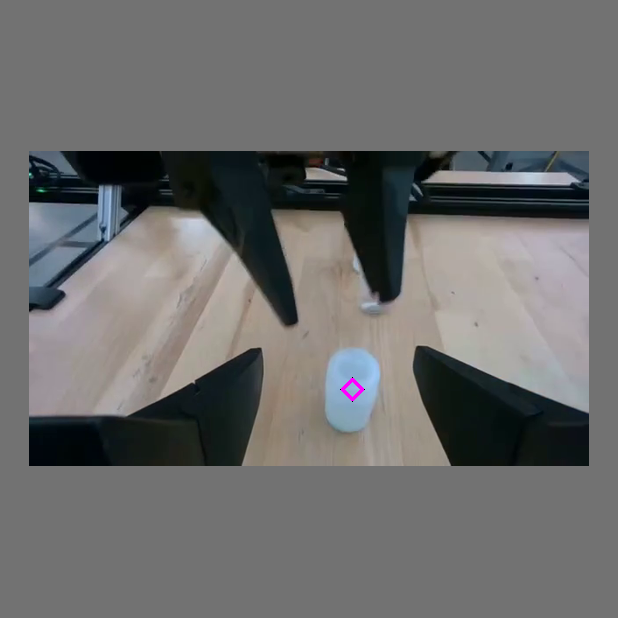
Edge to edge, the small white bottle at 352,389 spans 3.3cm.
